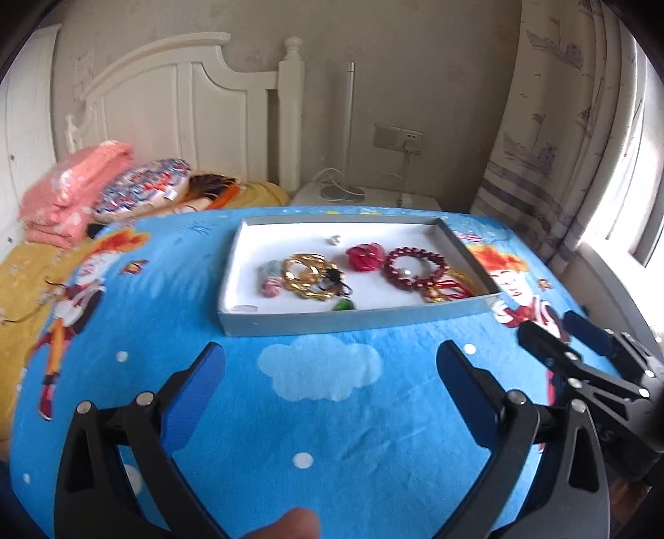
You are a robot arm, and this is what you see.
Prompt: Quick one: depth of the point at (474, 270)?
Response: approx. 288 millimetres

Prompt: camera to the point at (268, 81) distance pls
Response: approx. 659 millimetres

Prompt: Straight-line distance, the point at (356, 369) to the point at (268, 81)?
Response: approx. 886 millimetres

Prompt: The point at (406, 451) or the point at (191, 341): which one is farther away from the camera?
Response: the point at (191, 341)

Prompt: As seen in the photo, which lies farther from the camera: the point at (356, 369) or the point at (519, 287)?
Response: the point at (519, 287)

